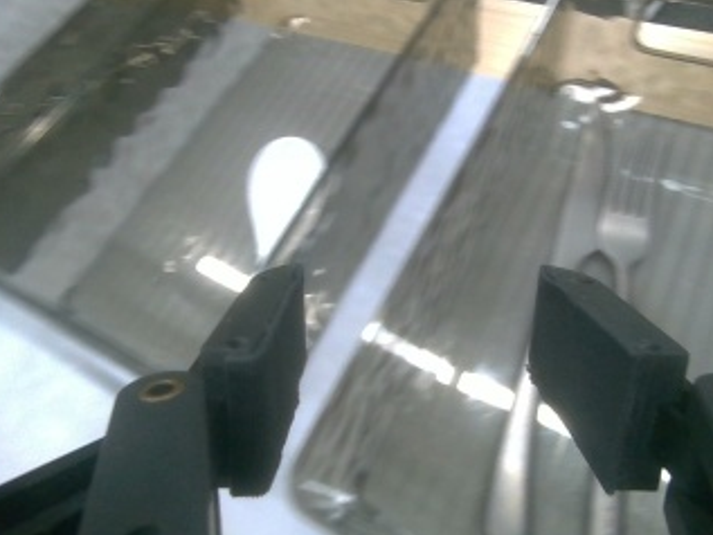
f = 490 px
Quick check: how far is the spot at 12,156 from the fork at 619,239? 11.5 in
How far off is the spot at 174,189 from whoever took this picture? 12.0 in
